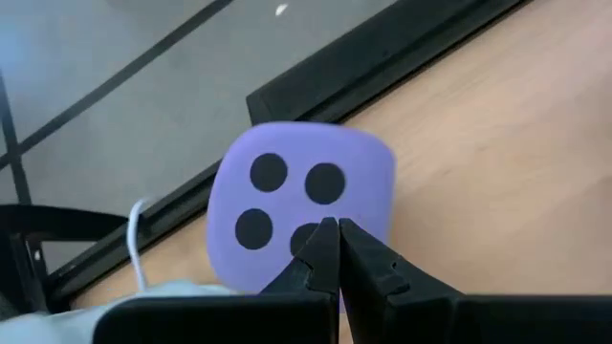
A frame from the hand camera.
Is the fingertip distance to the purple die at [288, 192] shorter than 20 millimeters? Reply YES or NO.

NO

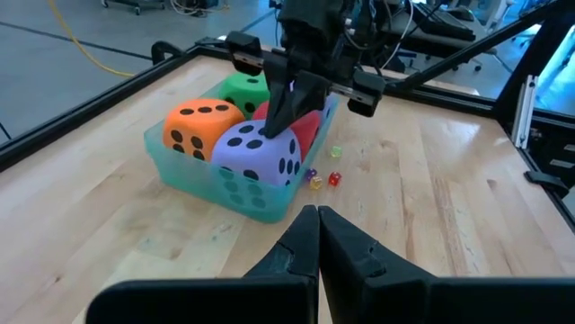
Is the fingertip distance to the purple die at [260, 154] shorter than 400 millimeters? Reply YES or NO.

YES

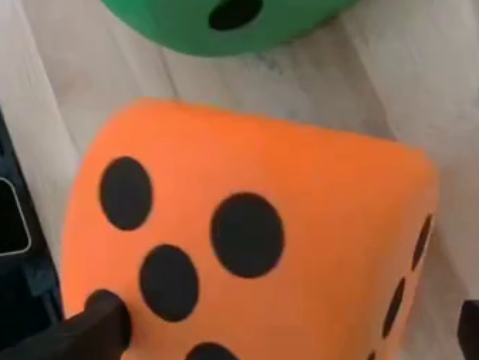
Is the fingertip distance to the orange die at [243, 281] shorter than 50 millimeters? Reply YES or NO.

YES

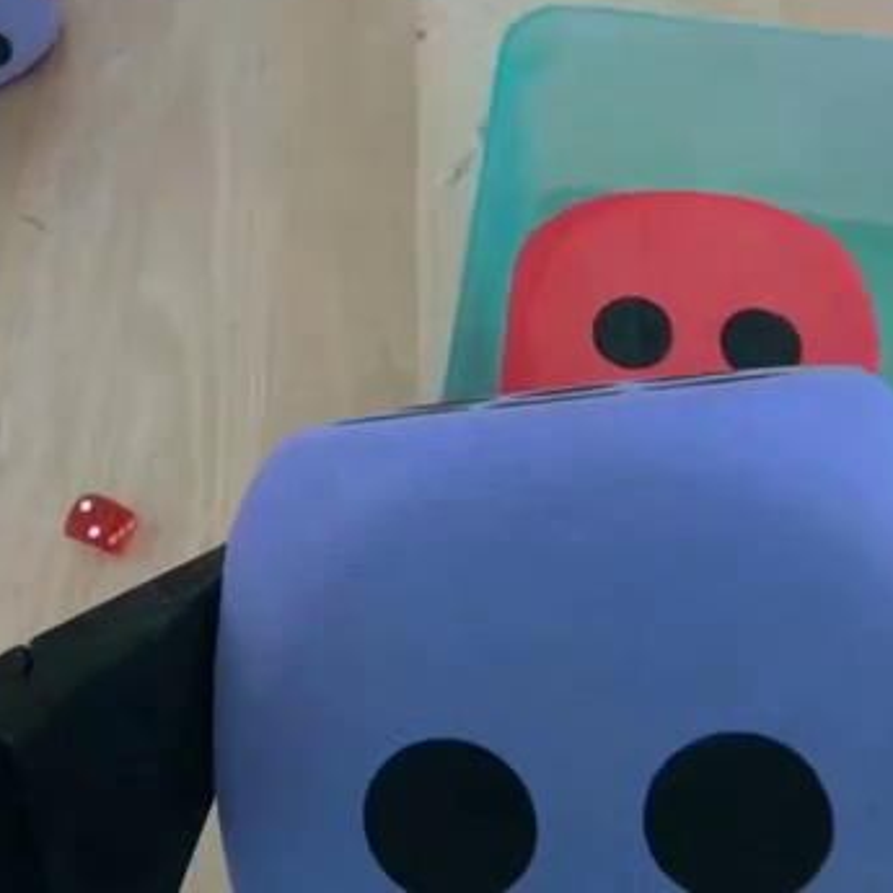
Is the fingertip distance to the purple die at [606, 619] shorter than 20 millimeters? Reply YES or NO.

NO

